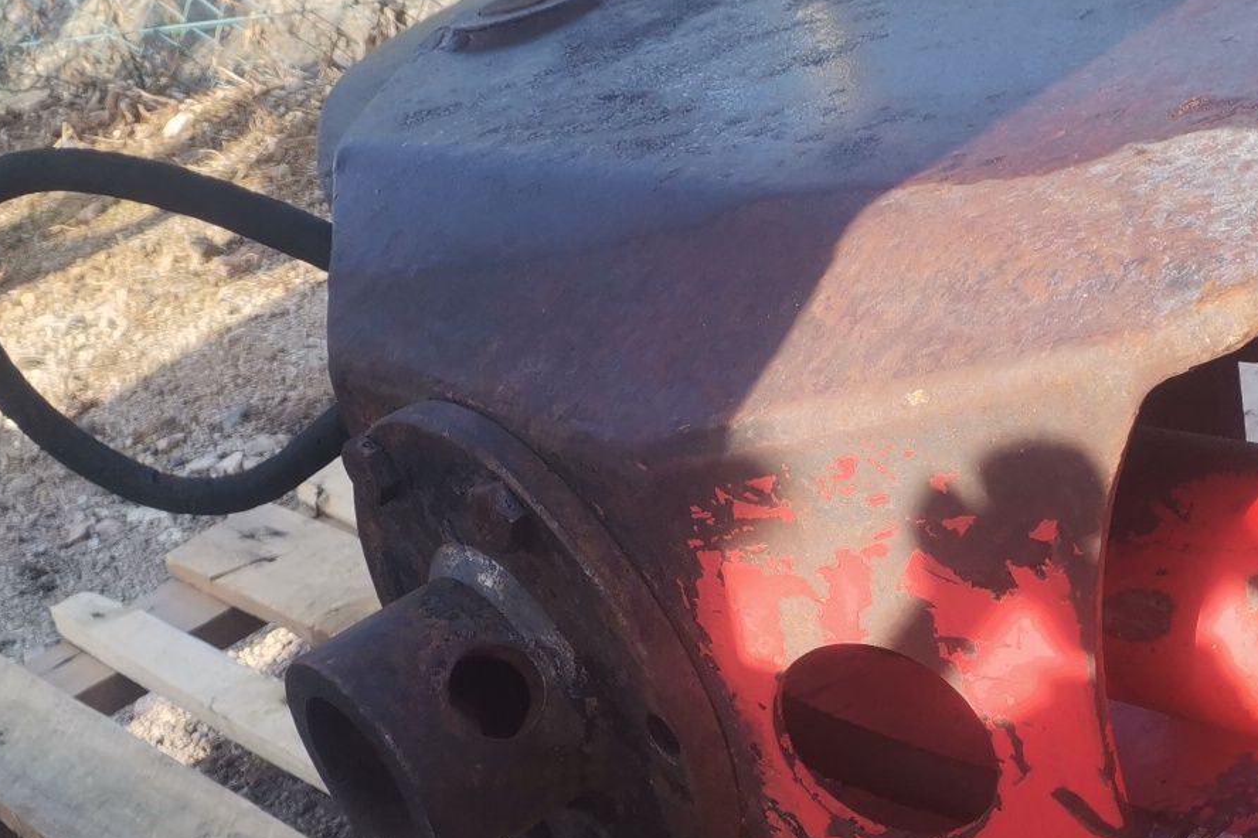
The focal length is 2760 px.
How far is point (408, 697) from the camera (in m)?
1.195
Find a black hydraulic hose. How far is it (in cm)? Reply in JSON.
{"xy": [30, 399], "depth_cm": 145.2}
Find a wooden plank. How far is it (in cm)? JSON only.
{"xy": [189, 677], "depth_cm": 167.9}
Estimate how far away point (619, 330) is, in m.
1.176
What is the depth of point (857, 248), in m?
1.123
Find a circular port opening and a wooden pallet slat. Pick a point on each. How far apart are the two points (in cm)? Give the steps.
Circular port opening: pixel (888, 739), depth ≈ 129.5 cm
Wooden pallet slat: pixel (279, 569), depth ≈ 176.4 cm
Difference across the image ≈ 39.7 cm
Depth difference = 176.4 − 129.5 = 46.9 cm
Straight-line distance = √(difference across the image² + depth difference²) = √(39.7² + 46.9²) = 61.4 cm
